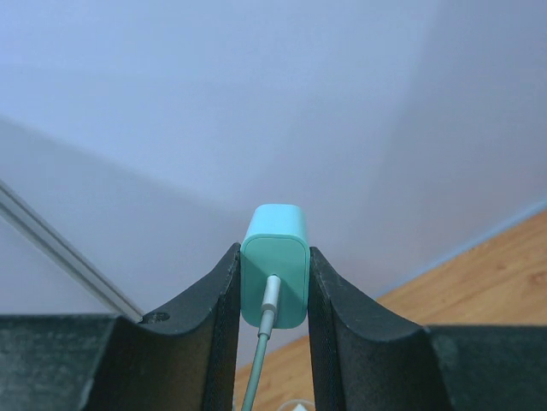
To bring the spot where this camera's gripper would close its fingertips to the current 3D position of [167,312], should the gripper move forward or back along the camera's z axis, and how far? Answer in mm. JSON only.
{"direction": "back", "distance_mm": 74}

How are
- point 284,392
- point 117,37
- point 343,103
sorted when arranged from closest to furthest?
point 117,37 < point 343,103 < point 284,392

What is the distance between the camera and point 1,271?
513 mm

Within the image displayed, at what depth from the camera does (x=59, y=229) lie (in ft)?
2.018

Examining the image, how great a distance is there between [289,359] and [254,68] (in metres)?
0.673

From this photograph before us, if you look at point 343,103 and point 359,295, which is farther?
point 343,103

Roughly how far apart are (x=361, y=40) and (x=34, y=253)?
0.672 m

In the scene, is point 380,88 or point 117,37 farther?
point 380,88

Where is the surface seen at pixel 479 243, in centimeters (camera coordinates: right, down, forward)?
(50.2, 8.9, 82.7)

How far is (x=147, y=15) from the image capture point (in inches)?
19.14

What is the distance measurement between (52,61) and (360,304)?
1.938ft

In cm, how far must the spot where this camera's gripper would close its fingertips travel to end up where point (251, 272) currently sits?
2.9

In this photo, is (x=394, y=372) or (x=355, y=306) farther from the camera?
(x=355, y=306)

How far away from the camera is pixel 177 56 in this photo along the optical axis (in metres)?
0.520

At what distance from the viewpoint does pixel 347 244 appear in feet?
2.530

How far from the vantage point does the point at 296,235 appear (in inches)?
4.67

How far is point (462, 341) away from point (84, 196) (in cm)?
67.3

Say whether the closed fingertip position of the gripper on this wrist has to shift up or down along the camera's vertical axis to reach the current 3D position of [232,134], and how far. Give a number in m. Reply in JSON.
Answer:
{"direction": "up", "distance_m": 0.151}

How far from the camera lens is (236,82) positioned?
558 millimetres

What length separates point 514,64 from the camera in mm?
645

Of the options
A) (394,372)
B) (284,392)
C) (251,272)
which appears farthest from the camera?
(284,392)

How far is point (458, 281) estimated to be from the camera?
775mm

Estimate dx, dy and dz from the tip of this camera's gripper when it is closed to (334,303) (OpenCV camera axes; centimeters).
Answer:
(1.5, 0.3, -6.6)

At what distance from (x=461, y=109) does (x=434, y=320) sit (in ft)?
1.485

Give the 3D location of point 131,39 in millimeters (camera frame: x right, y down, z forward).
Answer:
(-223, -253, 496)

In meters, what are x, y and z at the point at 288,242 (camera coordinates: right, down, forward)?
(0.003, 0.012, 0.118)

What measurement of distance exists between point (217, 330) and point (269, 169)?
1.916ft
